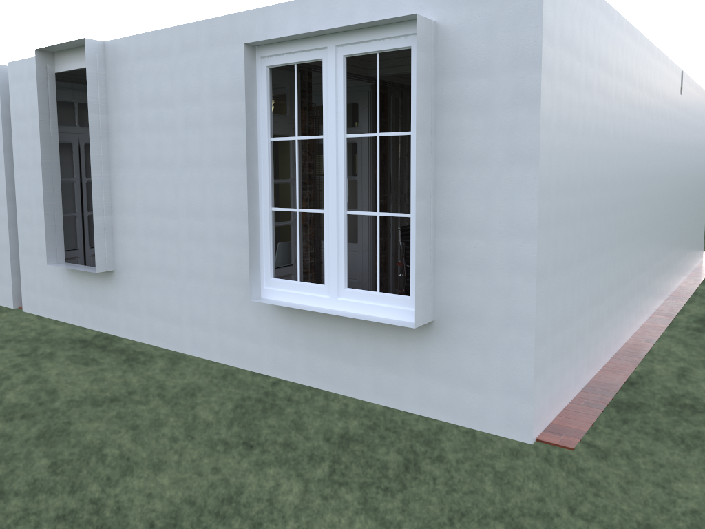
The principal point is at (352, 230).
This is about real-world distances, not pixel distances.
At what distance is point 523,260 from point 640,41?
131 inches

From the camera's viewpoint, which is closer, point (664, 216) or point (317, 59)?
point (317, 59)

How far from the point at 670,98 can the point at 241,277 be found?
567cm

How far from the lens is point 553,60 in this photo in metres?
3.78

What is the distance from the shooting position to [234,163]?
5.17m

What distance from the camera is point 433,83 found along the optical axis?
3.98m

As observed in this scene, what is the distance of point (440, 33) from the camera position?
13.0ft

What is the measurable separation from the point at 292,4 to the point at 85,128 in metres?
4.25

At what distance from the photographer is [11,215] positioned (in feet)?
25.0

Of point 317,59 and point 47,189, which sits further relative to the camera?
point 47,189

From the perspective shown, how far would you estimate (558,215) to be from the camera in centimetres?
402

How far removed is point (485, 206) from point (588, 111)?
1299 millimetres

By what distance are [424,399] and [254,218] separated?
6.20 ft

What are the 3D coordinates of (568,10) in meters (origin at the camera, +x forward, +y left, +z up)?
(3.96, -1.40, 1.43)

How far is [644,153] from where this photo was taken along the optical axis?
6.28 meters

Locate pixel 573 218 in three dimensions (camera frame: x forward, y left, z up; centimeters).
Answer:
(432, -157, 8)

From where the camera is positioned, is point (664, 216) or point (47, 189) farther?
point (664, 216)

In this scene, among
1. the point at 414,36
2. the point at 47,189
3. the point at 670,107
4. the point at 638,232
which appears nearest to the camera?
the point at 414,36

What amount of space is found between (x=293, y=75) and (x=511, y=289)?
346 centimetres

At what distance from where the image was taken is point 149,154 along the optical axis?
5828 mm

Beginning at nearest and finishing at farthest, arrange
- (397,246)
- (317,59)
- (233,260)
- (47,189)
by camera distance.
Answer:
(317,59) → (233,260) → (47,189) → (397,246)

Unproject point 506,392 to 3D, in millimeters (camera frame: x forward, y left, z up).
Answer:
(3913, -988, -1043)

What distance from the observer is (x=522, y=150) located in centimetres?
371
